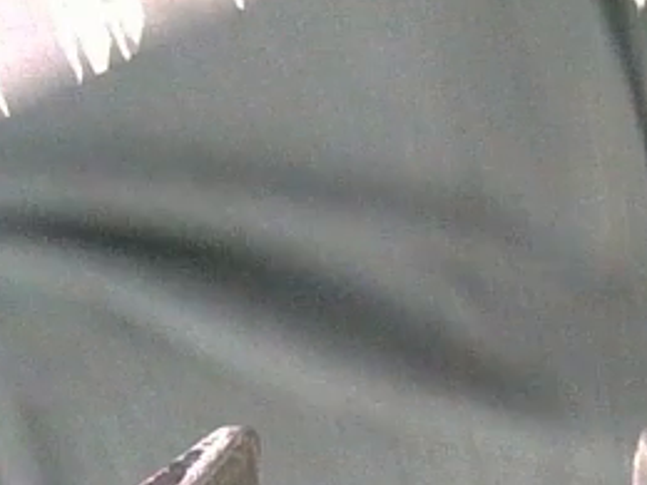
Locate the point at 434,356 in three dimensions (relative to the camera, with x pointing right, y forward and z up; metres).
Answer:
(0.031, 0.271, -0.032)

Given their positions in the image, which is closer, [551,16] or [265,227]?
[551,16]

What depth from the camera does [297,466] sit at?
297mm

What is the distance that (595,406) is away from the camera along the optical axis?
0.25 m

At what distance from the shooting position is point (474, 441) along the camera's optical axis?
0.27m

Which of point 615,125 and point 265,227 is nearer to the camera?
point 615,125

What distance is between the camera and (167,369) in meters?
0.32

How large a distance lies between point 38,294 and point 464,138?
158 mm

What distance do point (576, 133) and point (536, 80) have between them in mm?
17

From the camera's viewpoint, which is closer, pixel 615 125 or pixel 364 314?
pixel 615 125

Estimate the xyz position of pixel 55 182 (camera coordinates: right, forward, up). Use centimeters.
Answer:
(-8.5, 33.0, 1.8)

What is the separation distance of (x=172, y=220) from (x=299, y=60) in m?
0.06

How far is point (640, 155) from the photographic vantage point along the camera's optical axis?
240 mm

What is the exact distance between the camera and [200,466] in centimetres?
12.8

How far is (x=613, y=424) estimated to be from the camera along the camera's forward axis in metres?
0.25

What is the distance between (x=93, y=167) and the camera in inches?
12.66

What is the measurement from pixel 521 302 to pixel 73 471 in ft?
0.56

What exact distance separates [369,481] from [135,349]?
0.09 metres

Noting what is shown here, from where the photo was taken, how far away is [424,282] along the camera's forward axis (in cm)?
27.1

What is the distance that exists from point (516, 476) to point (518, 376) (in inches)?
1.13

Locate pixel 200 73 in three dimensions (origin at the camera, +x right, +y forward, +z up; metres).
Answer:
(-0.035, 0.299, 0.049)
